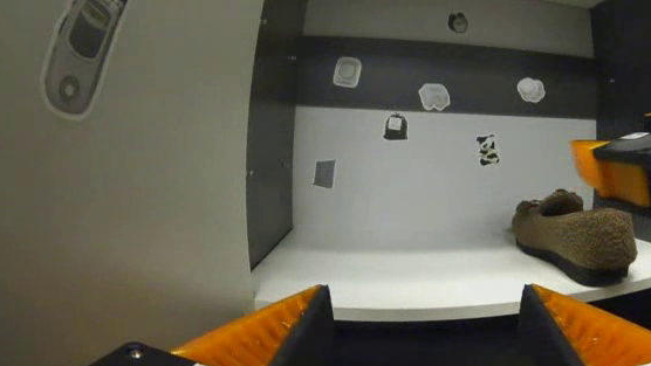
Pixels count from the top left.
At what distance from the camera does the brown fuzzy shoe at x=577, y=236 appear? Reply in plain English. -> Its depth is about 295 mm.
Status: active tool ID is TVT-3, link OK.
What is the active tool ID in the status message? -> The active tool ID is TVT-3.
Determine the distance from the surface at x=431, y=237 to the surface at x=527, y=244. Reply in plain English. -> 171 mm or so.
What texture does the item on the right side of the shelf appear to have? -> Fuzzy and nubbly
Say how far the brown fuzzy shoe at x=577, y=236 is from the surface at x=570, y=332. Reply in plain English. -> Roughly 251 mm.
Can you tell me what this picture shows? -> A brown shoe sits on the right side of a white shelf, with small cut-out pictures stuck to the wall behind it and orange and black gripper fingers in the foreground.
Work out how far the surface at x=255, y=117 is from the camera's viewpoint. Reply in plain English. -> 372 mm.
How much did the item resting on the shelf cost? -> Can't tell from the photo.
